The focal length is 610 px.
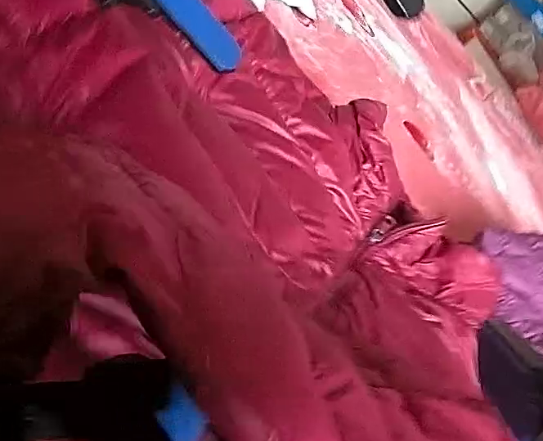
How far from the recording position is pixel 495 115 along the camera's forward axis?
3.240ft

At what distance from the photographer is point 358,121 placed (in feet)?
1.219

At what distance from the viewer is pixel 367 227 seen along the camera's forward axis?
0.341 meters

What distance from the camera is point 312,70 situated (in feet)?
1.595

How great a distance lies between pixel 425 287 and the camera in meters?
0.339

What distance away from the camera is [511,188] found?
29.33 inches

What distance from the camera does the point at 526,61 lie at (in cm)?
198.2

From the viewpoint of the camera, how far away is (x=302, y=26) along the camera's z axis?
0.529 metres
